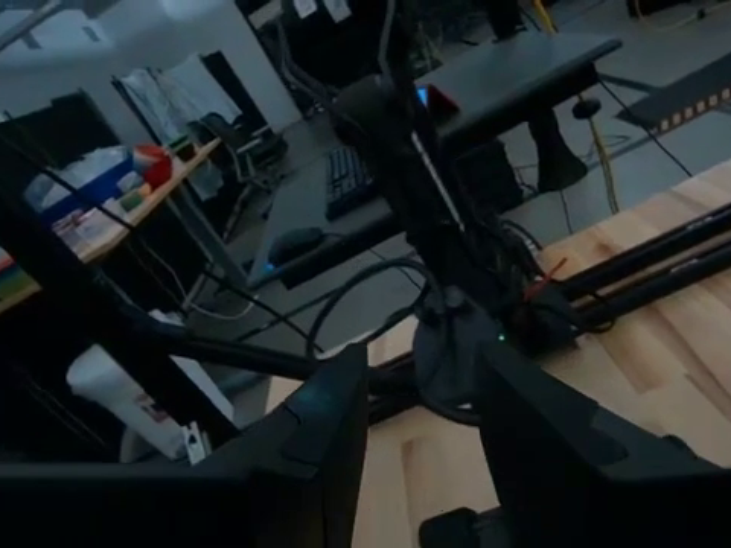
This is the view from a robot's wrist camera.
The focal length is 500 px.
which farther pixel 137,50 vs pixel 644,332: Pixel 137,50
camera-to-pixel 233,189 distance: 4.88 m
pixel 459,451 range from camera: 0.48 m
